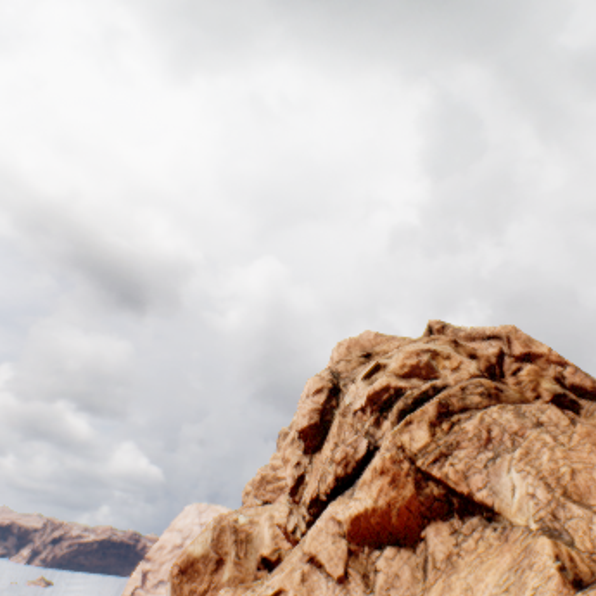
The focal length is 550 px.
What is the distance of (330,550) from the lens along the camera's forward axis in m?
24.8

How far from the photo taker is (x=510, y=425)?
26576 mm

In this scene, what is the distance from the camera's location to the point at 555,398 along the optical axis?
31695 millimetres

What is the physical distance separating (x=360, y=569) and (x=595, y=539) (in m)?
9.36

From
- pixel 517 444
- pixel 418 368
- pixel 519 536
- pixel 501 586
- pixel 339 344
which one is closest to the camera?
pixel 501 586

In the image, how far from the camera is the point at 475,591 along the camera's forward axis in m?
21.4

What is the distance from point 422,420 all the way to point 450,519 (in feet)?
14.1

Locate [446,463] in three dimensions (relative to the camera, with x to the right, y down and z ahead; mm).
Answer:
(6735, 7511, 25440)

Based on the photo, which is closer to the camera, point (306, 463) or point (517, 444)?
point (517, 444)

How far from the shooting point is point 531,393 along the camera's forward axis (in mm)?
32179

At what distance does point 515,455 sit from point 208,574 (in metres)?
24.9

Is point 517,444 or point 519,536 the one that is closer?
point 519,536

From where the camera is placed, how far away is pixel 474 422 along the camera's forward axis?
2677cm

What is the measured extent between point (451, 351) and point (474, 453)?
7.70m

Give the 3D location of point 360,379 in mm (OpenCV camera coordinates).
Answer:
(3433, 4479, 30114)

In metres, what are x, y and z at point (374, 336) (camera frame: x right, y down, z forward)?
(5.08, 2.68, 36.37)

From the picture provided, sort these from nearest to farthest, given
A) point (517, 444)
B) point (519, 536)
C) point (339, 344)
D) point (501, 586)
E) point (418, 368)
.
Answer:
1. point (501, 586)
2. point (519, 536)
3. point (517, 444)
4. point (418, 368)
5. point (339, 344)

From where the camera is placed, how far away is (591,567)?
21.3m

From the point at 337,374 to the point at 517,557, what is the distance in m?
13.0

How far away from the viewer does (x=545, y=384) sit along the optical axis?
107 feet

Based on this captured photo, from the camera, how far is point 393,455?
25790mm

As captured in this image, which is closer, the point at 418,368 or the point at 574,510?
the point at 574,510

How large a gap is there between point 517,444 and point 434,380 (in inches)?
206
